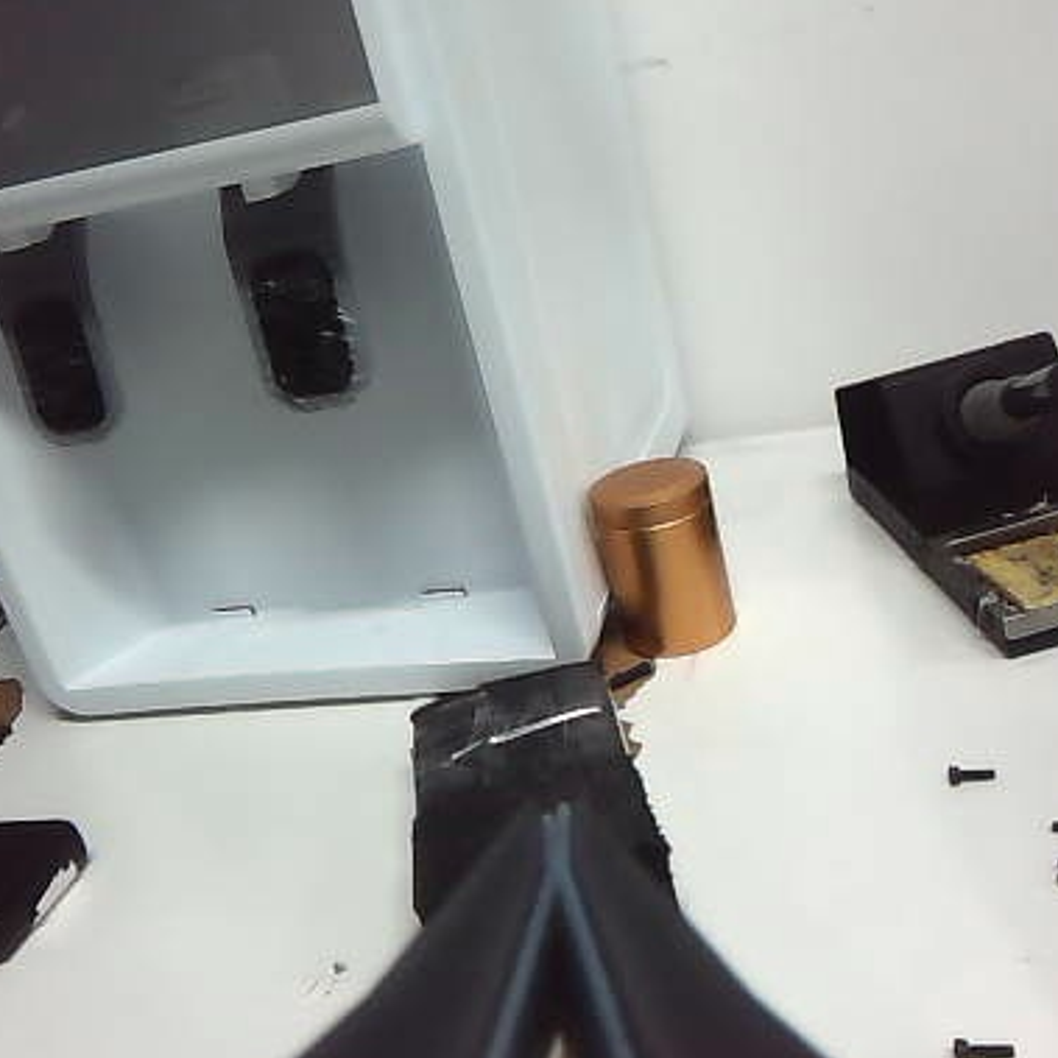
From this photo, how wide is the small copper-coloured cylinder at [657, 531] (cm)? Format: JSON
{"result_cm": 4.3}

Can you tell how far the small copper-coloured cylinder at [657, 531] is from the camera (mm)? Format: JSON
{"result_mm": 458}

